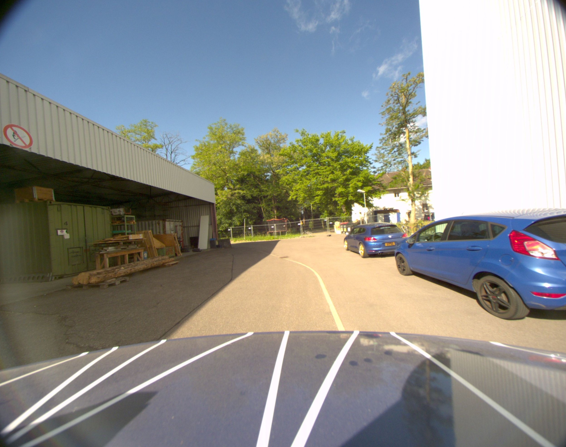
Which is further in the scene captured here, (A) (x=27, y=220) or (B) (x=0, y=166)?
(B) (x=0, y=166)

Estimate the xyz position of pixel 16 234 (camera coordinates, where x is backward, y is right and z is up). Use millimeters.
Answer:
(-7680, -9617, -400)

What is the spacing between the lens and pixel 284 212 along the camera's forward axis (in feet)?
132

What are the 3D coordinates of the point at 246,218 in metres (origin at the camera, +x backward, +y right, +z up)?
(-29.30, -5.10, 0.71)

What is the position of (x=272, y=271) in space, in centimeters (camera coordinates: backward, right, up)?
(-773, -37, -182)

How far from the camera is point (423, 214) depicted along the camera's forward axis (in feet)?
136

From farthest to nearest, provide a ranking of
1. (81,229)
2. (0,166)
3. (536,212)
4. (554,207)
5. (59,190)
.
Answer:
1. (59,190)
2. (0,166)
3. (81,229)
4. (536,212)
5. (554,207)

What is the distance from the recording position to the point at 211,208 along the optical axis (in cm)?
1807

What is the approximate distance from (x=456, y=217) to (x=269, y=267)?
28.8 ft

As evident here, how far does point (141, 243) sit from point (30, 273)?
340 cm

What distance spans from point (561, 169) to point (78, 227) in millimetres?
16296

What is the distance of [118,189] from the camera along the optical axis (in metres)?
15.2

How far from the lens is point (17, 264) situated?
7.61m

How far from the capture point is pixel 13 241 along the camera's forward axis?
7.66 meters

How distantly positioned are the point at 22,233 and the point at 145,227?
8.22m

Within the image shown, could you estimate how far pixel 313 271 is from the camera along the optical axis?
7702mm

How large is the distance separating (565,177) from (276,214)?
109 feet

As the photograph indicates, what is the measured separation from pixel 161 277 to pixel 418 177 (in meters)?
34.2

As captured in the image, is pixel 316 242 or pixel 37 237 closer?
pixel 37 237

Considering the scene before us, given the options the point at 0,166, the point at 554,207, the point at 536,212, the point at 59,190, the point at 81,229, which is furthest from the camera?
the point at 59,190

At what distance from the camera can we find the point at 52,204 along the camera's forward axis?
8.18 metres

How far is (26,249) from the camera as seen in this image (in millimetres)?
7603

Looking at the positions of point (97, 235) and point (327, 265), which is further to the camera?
point (97, 235)
